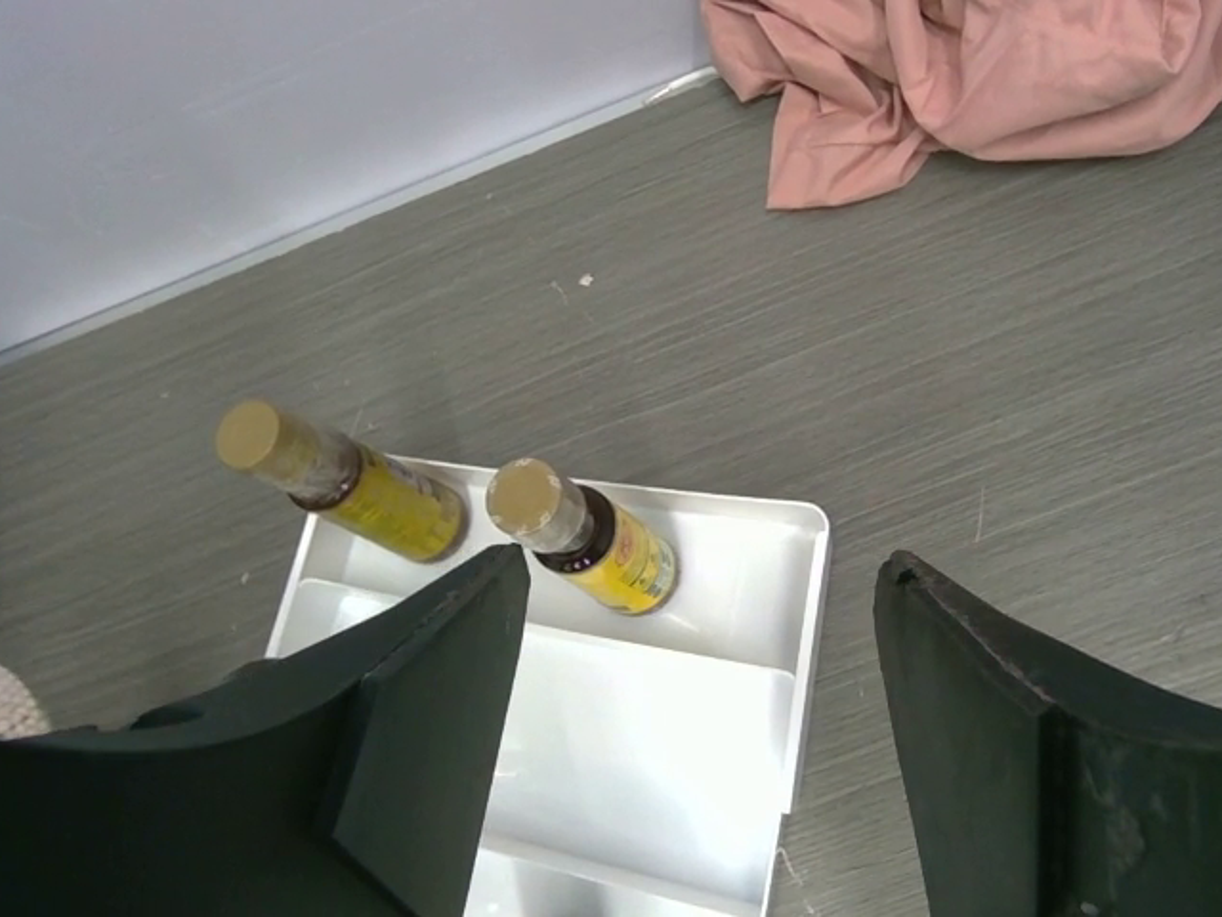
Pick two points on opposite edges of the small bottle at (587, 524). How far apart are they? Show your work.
Physical size ≈ 3.5 cm
Edge pixels: (557, 572), (605, 497)
Size in pixels = √((605 - 557)² + (572 - 497)²) = 89 px
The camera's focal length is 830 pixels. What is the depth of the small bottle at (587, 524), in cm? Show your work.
Distance = focal length × physical size / size in pixels = 830 × 3.5 / 89 = 32.6 cm
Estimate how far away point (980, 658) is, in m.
0.09
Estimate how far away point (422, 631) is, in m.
0.10
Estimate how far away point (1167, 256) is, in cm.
42.6
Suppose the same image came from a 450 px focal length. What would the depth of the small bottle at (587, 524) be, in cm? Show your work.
Distance = focal length × physical size / size in pixels = 450 × 3.5 / 89 = 17.7 cm
